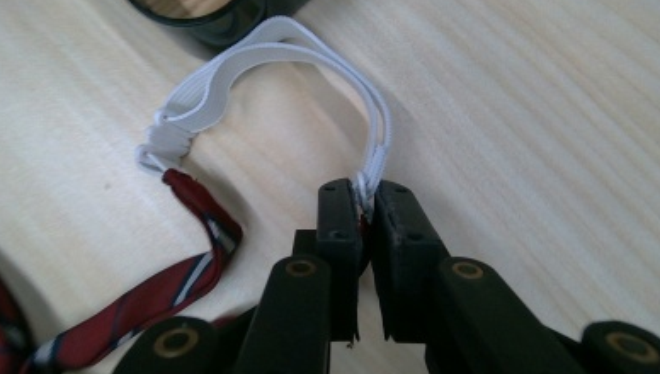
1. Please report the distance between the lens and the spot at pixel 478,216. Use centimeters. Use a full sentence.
The range from the camera to the spot at pixel 478,216 is 12.3 cm.
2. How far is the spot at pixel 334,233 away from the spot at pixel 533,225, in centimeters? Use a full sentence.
The real-world distance between the spot at pixel 334,233 and the spot at pixel 533,225 is approximately 8.0 cm.
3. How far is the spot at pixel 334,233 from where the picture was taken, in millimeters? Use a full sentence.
Seen from the camera, the spot at pixel 334,233 lies at a depth of 77 mm.
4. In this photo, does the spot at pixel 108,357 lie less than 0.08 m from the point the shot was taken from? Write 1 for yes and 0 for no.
0
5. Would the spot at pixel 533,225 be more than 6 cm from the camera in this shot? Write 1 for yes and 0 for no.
1
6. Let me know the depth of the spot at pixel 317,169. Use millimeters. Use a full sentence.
In this image, the depth of the spot at pixel 317,169 is roughly 123 mm.
